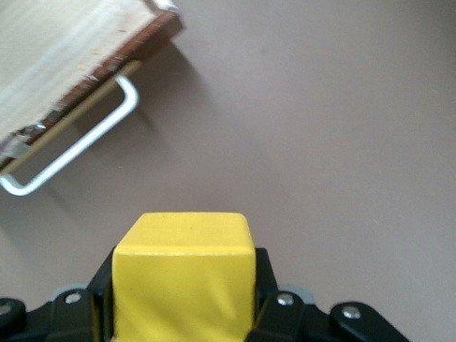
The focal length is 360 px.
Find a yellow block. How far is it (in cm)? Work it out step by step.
Pixel: (183, 264)
Endpoints: (113, 285), (254, 285)
Size in the image = 254 - 113 = 141 px
Real size ≈ 4.6 cm
Depth = focal length · real size / size in the image = 360 · 4.6 / 141 = 11.7 cm
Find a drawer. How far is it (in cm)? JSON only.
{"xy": [37, 7], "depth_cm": 37.8}
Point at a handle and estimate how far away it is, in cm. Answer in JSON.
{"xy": [118, 114], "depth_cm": 36.3}
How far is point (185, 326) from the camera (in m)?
0.118
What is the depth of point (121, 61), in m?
0.321
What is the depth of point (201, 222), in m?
0.148
